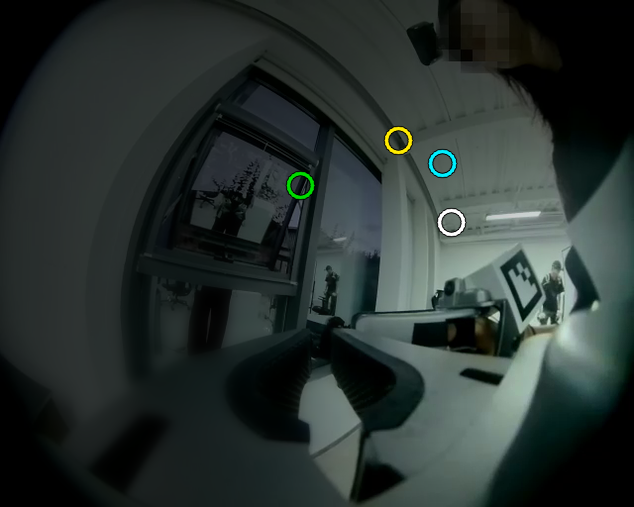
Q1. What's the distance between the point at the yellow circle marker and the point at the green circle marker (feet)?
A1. ~4.7 feet

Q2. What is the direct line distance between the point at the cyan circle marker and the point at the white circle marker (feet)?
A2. ~5.5 feet

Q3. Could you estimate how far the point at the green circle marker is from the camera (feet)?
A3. ~2.9 feet

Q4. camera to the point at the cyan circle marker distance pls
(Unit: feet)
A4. ~4.8 feet

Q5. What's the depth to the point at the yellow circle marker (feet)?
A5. ~4.4 feet

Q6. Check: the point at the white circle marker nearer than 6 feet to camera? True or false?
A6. False

